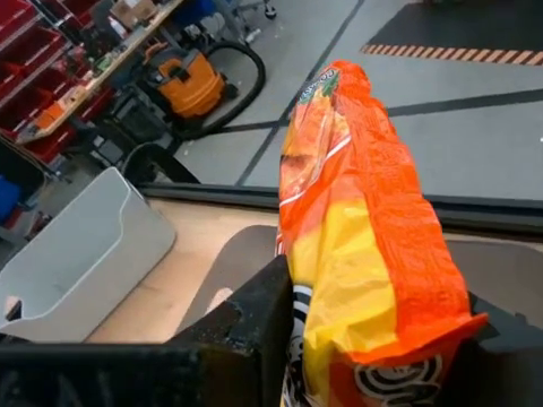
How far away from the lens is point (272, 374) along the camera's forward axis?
71 millimetres

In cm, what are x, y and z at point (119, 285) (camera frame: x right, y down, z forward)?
(-16.9, 9.2, 42.0)

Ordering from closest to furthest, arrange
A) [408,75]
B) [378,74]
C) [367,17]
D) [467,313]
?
[467,313], [408,75], [378,74], [367,17]

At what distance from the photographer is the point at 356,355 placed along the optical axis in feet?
0.198

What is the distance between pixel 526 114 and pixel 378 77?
2.899ft

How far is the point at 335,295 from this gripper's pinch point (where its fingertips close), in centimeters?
4.1

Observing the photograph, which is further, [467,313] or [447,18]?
[447,18]

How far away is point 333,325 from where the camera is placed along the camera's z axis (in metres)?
0.065

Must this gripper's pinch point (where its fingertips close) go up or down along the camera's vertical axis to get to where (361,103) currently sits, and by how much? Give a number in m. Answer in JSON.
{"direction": "up", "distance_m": 0.046}

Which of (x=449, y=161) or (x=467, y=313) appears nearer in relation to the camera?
(x=467, y=313)

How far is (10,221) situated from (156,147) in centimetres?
352.8

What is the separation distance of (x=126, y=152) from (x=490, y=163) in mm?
2371

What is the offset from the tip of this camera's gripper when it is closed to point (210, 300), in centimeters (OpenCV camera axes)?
(-5.8, 4.4, 13.4)

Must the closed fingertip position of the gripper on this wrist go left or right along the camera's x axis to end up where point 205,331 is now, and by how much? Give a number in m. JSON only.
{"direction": "left", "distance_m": 0.030}

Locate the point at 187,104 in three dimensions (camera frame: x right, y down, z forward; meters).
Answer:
(-0.644, -0.763, 2.879)

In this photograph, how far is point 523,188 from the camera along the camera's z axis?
1.135 metres

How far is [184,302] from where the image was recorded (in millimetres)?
371

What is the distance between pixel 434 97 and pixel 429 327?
1824mm

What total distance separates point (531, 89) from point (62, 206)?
358.1 centimetres

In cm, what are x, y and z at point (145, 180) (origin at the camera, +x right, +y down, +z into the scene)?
(-19.8, -3.6, 59.3)

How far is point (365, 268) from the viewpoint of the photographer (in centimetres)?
6.7

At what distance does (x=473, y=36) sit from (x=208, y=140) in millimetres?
1817

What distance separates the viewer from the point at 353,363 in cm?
6.0

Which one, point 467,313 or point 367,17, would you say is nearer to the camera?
point 467,313

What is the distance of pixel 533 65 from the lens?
56.27 inches

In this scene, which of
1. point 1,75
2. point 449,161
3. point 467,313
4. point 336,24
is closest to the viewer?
point 467,313

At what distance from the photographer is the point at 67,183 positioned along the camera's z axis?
147.85 inches
